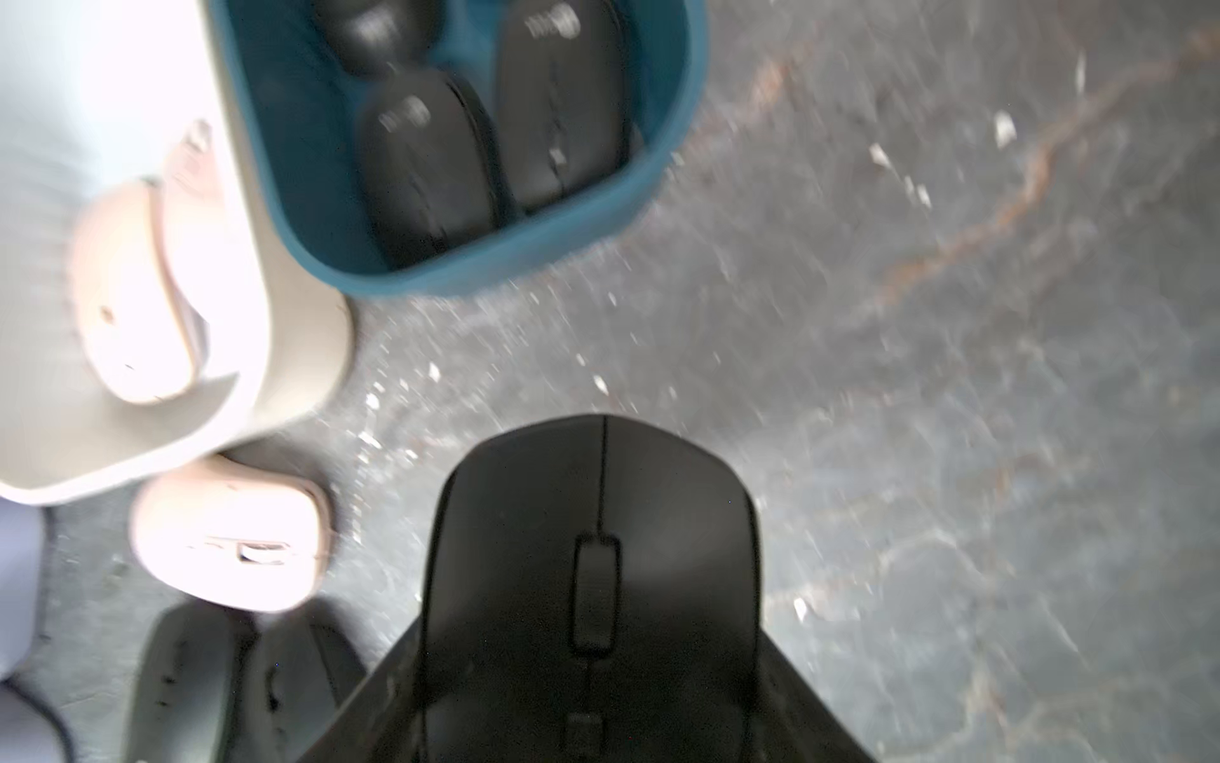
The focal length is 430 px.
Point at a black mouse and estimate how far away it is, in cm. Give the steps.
Location: (561, 67)
Endpoints: (496, 107), (626, 103)
Apparent size = sqrt((626 - 496)**2 + (107 - 103)**2) = 130 px
Physical size ~ 5.5 cm
Depth = focal length * physical size / apparent size = 430 * 5.5 / 130 = 18.2 cm
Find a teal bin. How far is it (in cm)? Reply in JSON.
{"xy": [298, 96], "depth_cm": 18.2}
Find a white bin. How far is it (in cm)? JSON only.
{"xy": [108, 67], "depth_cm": 23.5}
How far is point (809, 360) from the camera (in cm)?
18.9
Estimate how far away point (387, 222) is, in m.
0.19
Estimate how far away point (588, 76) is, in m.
0.17
